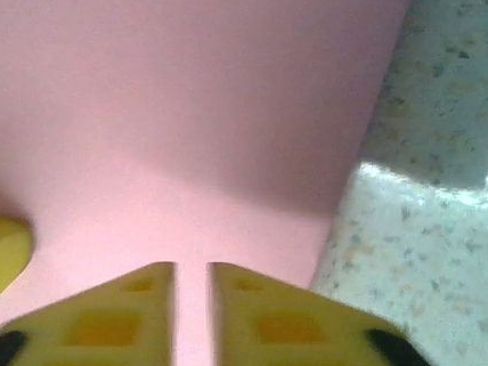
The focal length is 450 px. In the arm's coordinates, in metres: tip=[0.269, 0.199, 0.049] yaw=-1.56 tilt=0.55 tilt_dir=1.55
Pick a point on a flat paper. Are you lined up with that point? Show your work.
Flat paper: at (162, 48)
Going straight down, the gripper lands at: (247, 217)
Offset right in the image ~ -0.019 m
Offset up in the image ~ 0.043 m
Image right, in the arm's axes = (cos(yaw), sin(yaw)) = (cos(-1.56), sin(-1.56)) = (0.011, -1.000)
Image up, in the arm's axes = (-sin(yaw), cos(yaw)) = (1.000, 0.011)
Move = offset right * image right + offset up * image up = -0.019 * (0.011, -1.000) + 0.043 * (1.000, 0.011) = (0.043, 0.019) m
Goal = tip + move = (0.269, 0.199) + (0.043, 0.019) = (0.312, 0.218) m
Distance to move = sqrt(0.043**2 + 0.019**2) = 0.047 m
Lined up (within 0.02 m)? 0.047 >= 0.02, so no
